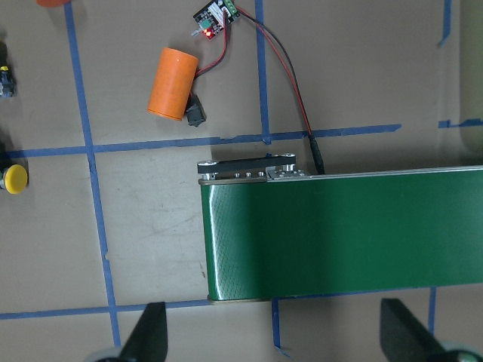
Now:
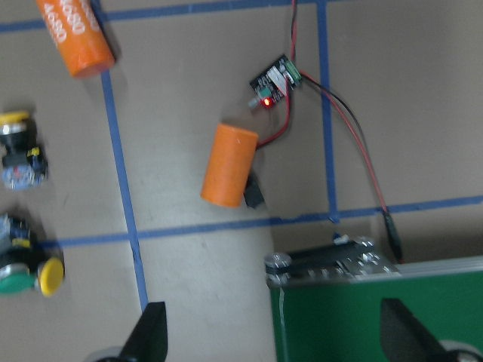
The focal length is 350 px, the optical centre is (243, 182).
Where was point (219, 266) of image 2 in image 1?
[165, 180]
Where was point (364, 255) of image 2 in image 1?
[286, 166]
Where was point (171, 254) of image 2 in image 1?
[123, 167]
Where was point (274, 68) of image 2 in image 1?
[214, 3]
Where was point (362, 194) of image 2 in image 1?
[291, 120]
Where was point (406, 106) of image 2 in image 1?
[328, 42]
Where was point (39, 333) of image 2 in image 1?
[5, 237]
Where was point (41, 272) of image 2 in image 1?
[6, 173]
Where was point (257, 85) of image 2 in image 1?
[200, 19]
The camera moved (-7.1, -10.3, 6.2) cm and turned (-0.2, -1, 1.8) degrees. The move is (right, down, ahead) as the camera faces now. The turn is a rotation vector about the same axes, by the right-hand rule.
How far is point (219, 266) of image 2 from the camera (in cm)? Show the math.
Match in image 1: (165, 180)
Lens distortion: small
With the camera's turn undone = (165, 180) rotated by (0.2, 1, -1.8) degrees = (171, 181)
Disparity in y = 181 - 266 = -85 px
Pixels from centre = 181 - 182 = -1 px
Depth = (focal length · move down - pixels from centre · move ahead) / disparity = (350 · (-10.3) - (-1) · 6.2) / (-85) = (-3605 - (-6.2)) / (-85) = -3598.8 / (-85) = 42.3 cm
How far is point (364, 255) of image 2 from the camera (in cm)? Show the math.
Match in image 1: (286, 166)
Lens distortion: small
With the camera's turn undone = (286, 166) rotated by (0.2, 1, -1.8) degrees = (292, 163)
Disparity in y = 163 - 255 = -92 px
Pixels from centre = 163 - 182 = -19 px
Depth = (focal length · move down - pixels from centre · move ahead) / disparity = (350 · (-10.3) - (-19) · 6.2) / (-92) = (-3605 - (-117.8)) / (-92) = -3487.2 / (-92) = 37.9 cm
